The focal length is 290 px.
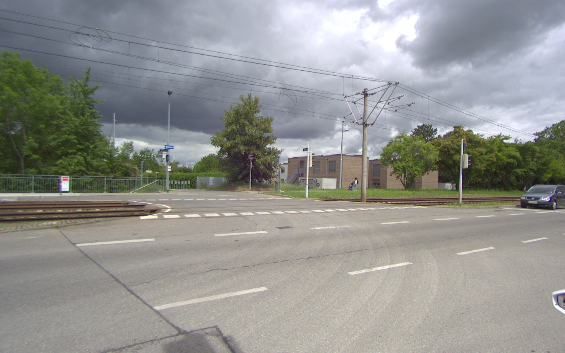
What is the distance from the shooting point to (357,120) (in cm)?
1964

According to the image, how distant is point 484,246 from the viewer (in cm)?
660

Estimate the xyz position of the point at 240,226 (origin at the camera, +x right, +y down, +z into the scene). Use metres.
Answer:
(-1.33, 1.38, 8.66)

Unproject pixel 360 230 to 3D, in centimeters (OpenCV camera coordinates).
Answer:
(219, 146, 842)

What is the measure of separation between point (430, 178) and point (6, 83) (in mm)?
69414

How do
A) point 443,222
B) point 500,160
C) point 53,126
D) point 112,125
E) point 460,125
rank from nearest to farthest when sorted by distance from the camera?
point 443,222 < point 53,126 < point 112,125 < point 460,125 < point 500,160

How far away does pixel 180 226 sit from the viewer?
8.22 metres

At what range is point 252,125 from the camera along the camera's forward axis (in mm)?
28314

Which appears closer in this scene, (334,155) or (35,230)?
(35,230)

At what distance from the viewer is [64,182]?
817 inches

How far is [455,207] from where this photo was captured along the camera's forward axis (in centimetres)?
1611

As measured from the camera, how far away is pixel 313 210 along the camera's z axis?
40.4ft

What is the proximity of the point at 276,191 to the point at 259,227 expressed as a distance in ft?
48.3

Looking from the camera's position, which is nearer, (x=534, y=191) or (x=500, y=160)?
(x=534, y=191)

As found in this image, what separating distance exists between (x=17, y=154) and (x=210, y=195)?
16556mm

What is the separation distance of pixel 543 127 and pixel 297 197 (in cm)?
8908

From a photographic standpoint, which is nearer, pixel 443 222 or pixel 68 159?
pixel 443 222

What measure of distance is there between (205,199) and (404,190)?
2267cm

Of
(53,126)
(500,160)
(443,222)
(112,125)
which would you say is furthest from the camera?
(500,160)

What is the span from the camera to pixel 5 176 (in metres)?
20.7

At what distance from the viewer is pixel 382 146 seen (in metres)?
34.2

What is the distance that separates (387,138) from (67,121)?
34143 millimetres

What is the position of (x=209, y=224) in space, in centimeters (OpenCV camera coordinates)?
(-224, 130, 863)
